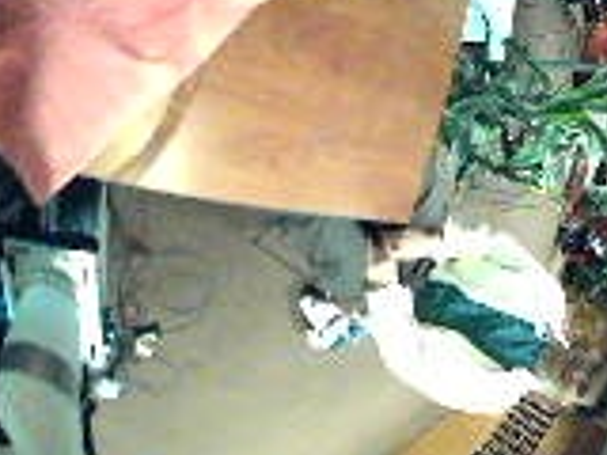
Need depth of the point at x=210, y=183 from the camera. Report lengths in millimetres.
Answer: 311 millimetres
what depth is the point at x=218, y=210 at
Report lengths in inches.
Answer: 43 inches
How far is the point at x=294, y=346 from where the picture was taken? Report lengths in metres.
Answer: 1.57 metres
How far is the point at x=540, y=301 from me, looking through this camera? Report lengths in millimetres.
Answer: 673 millimetres
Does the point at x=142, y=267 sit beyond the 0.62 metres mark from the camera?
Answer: Yes
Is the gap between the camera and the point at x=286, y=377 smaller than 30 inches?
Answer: No
